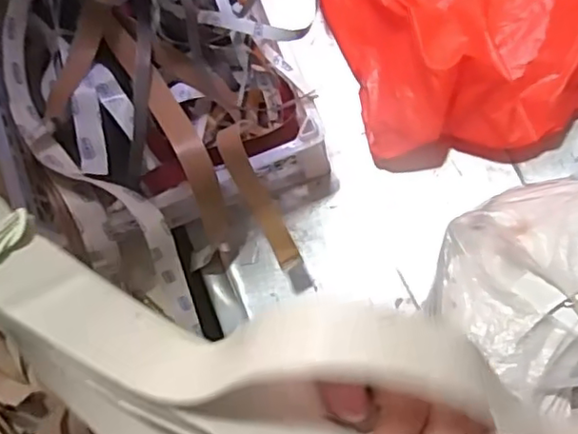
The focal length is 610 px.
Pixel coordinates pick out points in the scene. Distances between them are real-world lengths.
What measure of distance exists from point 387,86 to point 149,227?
0.948 ft

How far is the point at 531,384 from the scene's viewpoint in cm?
48.2

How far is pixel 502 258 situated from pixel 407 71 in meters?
0.24

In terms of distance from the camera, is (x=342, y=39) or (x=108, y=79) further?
(x=342, y=39)

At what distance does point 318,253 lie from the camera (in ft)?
2.29

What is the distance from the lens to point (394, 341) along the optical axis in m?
0.17

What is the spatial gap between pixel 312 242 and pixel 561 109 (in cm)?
31.5

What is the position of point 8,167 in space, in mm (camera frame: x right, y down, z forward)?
(-250, -48, 619)

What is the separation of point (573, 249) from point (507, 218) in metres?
0.06

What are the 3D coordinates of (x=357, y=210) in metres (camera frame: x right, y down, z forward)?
(0.084, -0.009, 0.699)

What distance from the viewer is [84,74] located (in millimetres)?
645

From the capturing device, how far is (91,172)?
2.021ft

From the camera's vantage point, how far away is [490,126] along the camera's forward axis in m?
0.62

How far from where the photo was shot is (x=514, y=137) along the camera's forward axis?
25.25 inches

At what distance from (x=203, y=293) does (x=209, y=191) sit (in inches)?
6.74

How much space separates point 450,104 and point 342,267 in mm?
220

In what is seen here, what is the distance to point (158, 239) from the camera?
60.9cm

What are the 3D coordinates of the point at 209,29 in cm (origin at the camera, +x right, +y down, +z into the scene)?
(-7.8, -20.0, 65.8)

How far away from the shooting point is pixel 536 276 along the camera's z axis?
1.628ft
